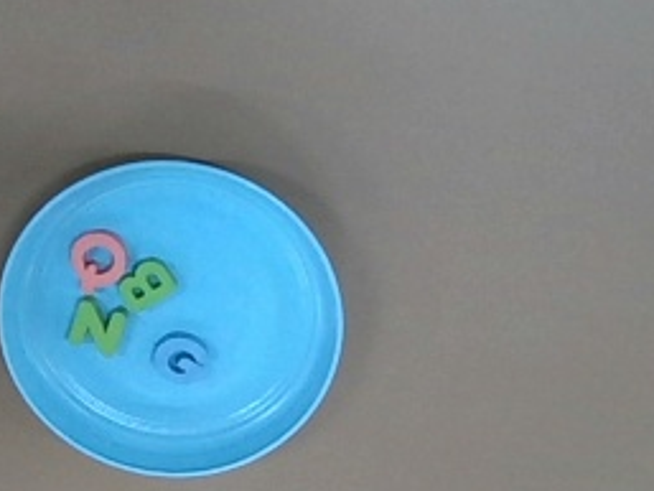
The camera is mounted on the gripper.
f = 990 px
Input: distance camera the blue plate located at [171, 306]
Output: 58.1 cm
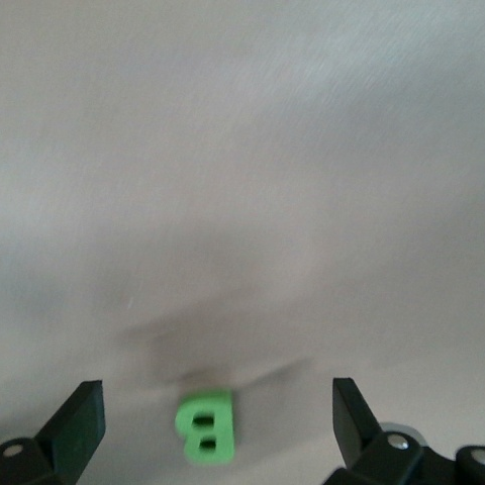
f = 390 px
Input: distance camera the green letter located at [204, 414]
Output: 17.2 cm
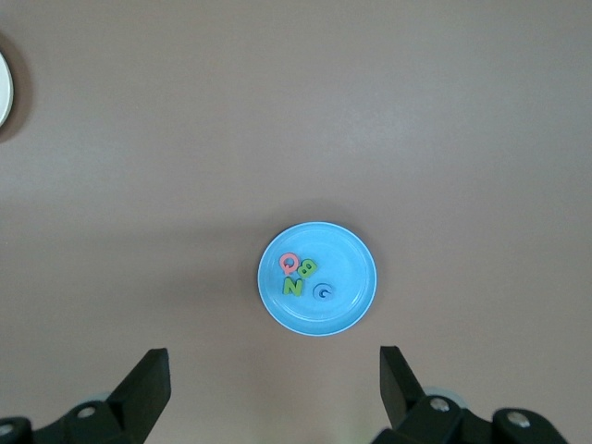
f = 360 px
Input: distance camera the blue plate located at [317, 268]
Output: 61.3 cm
